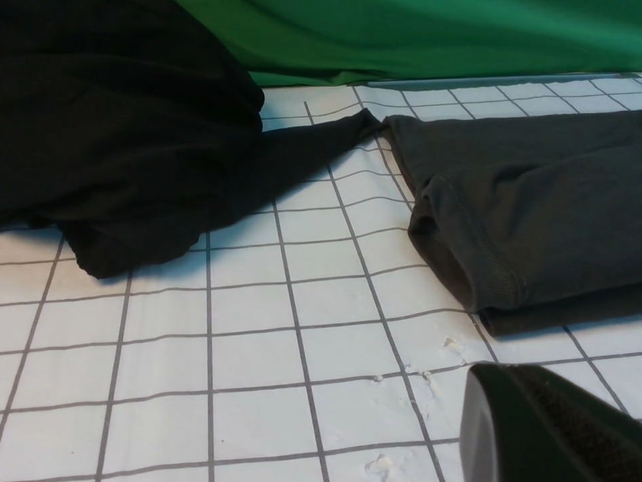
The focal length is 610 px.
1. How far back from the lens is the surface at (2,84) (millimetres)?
351 mm.
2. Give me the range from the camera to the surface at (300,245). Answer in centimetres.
39.1 cm.
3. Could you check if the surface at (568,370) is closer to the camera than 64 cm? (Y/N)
Y.
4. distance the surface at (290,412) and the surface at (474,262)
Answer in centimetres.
12.8 cm.
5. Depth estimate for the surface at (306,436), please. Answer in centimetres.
26.9 cm.
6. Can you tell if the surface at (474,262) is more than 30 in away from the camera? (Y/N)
N.
